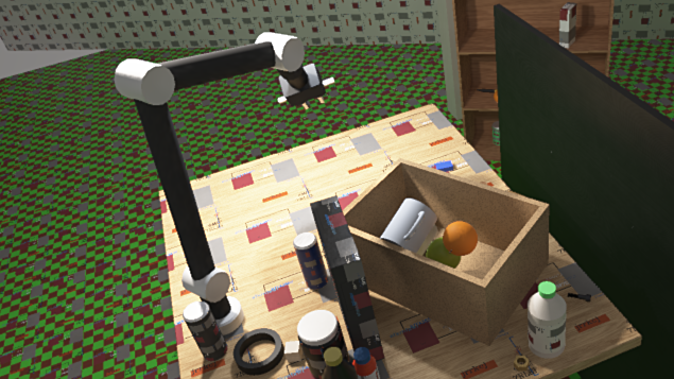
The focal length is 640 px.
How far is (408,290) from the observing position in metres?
1.31

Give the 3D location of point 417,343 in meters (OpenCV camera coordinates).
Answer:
(0.163, 0.311, 1.279)

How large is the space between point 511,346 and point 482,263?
0.23m

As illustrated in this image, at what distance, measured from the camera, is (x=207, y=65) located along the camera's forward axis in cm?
116.8

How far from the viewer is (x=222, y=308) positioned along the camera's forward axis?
138.4 cm

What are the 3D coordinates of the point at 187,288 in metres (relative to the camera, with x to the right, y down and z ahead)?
(-0.309, 0.205, 1.355)

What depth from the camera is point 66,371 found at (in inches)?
104.94

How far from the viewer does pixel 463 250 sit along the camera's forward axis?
1265 mm

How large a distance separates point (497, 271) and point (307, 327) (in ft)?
1.22

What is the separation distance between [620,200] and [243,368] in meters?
0.97

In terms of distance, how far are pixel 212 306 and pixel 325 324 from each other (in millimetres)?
288

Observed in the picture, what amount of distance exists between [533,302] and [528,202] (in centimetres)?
23.5

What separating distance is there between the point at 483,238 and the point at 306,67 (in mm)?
555

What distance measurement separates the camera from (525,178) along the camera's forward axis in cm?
205.2

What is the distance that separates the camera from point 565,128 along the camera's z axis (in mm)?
1686

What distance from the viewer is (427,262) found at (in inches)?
47.77

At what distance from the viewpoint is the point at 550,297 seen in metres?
1.11

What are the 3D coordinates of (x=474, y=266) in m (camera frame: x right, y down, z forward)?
(0.308, 0.173, 1.406)
